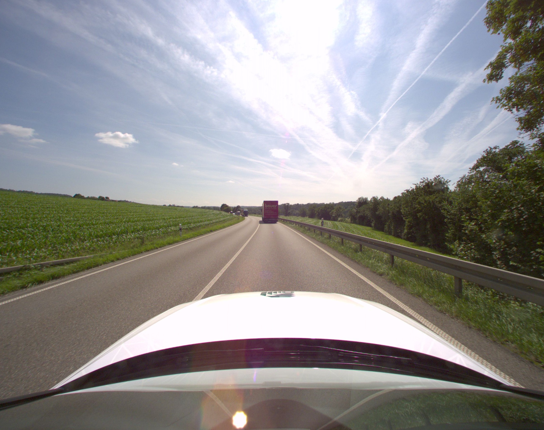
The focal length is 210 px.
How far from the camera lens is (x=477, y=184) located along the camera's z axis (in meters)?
5.71

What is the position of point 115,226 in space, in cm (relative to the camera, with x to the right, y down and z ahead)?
(-1718, 120, 2285)

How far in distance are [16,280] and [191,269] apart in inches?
143

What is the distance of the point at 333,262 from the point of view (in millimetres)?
6458

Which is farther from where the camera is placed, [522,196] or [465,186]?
[465,186]

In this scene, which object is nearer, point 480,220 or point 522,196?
point 522,196

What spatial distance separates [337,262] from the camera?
6.47 meters

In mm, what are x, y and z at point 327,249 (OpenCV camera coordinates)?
(2374, 1457, 8732)

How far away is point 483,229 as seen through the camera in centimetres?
567

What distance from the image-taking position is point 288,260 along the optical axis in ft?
22.5

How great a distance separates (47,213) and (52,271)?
31170 millimetres

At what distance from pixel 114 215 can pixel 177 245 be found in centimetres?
2947

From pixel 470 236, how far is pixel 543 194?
196 centimetres

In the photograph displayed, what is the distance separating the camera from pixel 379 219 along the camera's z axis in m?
64.0

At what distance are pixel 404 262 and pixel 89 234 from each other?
1976cm

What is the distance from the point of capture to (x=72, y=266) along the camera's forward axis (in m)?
5.90

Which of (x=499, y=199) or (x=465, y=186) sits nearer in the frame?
(x=499, y=199)

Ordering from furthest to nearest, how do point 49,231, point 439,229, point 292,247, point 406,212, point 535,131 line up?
1. point 406,212
2. point 439,229
3. point 49,231
4. point 292,247
5. point 535,131

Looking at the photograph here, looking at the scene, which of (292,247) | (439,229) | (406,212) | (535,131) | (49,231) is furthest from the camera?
(406,212)

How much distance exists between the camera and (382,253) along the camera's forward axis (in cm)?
660

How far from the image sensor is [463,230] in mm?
6019

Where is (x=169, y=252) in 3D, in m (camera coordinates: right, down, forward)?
(-4.26, 1.56, 8.64)

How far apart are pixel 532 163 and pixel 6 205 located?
48880 millimetres
